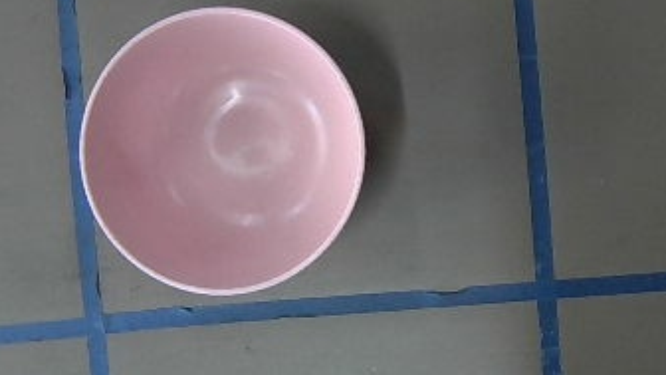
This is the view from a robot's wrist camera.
### Edge to edge, how wide is the pink bowl at [222, 141] in mm?
133 mm

### Quick one: depth of the pink bowl at [222, 141] in mm?
479 mm

